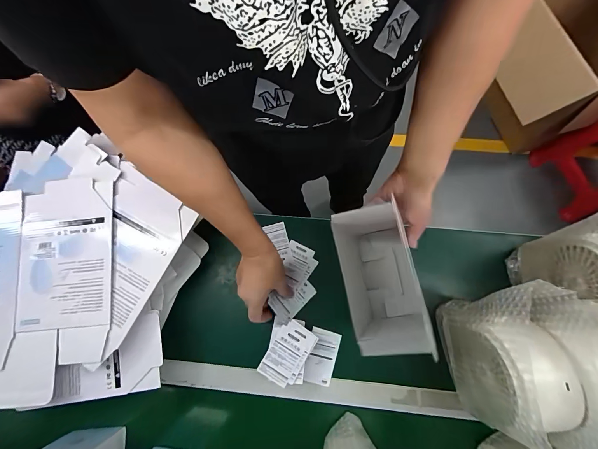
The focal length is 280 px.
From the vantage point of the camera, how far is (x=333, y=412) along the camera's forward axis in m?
0.593

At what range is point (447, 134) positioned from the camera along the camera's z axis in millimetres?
366

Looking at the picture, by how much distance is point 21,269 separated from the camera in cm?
47.5

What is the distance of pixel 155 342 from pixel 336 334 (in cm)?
31.4

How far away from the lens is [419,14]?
0.233 m

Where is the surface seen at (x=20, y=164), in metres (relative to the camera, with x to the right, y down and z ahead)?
(-0.535, -0.115, 0.545)

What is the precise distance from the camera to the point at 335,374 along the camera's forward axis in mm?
517

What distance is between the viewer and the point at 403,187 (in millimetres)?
452

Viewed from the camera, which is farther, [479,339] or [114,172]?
[114,172]

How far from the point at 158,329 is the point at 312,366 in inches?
10.99

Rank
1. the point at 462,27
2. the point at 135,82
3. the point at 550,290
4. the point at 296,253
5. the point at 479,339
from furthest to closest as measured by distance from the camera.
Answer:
the point at 296,253 → the point at 479,339 → the point at 550,290 → the point at 462,27 → the point at 135,82

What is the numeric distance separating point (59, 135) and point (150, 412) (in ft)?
2.539

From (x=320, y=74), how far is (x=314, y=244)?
0.379 m

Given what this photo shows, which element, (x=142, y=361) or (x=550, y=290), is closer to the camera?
(x=550, y=290)

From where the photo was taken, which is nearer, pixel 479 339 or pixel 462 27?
pixel 462 27

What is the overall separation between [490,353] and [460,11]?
418 millimetres

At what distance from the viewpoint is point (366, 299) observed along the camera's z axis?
1.721 ft

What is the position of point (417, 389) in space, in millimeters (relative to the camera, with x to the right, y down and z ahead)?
(212, 294, 506)

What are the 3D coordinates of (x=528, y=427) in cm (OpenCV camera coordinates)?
(26.7, 23.6, 33.0)

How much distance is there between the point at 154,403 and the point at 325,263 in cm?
43.0

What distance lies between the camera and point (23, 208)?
1.603 ft

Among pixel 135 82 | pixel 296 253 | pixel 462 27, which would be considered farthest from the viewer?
pixel 296 253

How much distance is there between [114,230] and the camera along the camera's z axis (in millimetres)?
479
